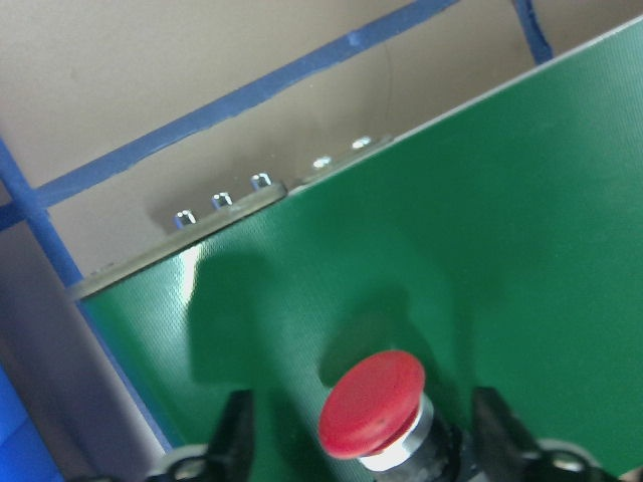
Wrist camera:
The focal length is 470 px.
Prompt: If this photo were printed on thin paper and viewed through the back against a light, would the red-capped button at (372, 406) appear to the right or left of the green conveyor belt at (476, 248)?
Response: Right.

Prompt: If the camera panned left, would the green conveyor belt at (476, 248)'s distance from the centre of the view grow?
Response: Yes.

